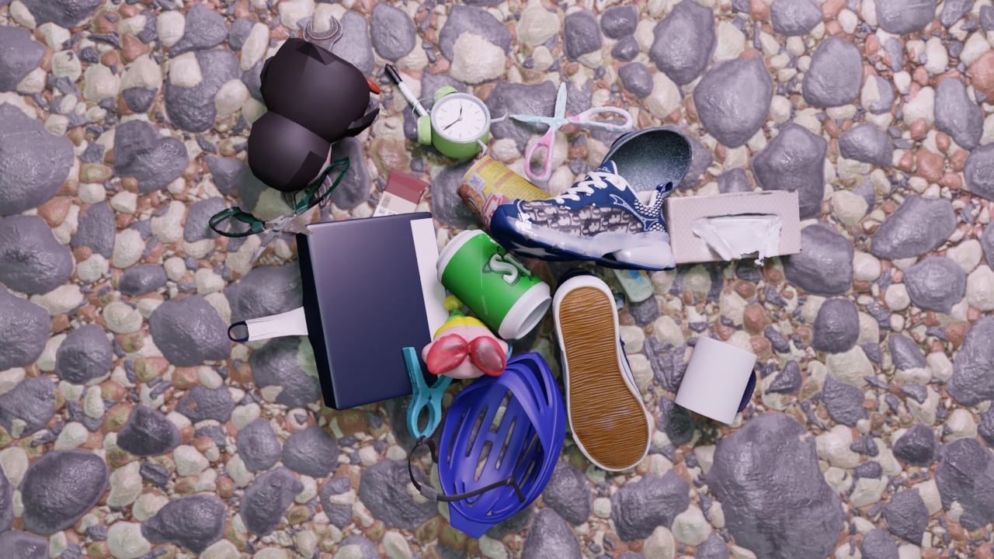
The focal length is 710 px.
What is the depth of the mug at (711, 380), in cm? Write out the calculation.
Edges: (732, 345), (705, 416)
Actual size across the line of sight ~ 10.3 cm
Size in pixels = sqrt((732 - 705)**2 + (416 - 345)**2) = 76 px
Distance = focal length * actual size / size in pixels = 710 * 10.3 / 76 = 96.2 cm
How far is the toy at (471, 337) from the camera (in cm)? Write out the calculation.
Edges: (435, 332), (507, 363)
Actual size across the line of sight ~ 9.9 cm
Size in pixels = sqrt((507 - 435)**2 + (363 - 332)**2) = 78 px
Distance = focal length * actual size / size in pixels = 710 * 9.9 / 78 = 90.1 cm
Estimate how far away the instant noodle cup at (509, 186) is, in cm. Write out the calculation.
Edges: (486, 232), (543, 190)
Actual size across the line of sight ~ 9.4 cm
Size in pixels = sqrt((543 - 486)**2 + (232 - 190)**2) = 71 px
Distance = focal length * actual size / size in pixels = 710 * 9.4 / 71 = 94.0 cm
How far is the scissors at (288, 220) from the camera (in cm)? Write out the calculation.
Edges: (210, 228), (350, 159)
Actual size across the line of sight ~ 20.4 cm
Size in pixels = sqrt((350 - 210)**2 + (228 - 159)**2) = 156 px
Distance = focal length * actual size / size in pixels = 710 * 20.4 / 156 = 92.8 cm
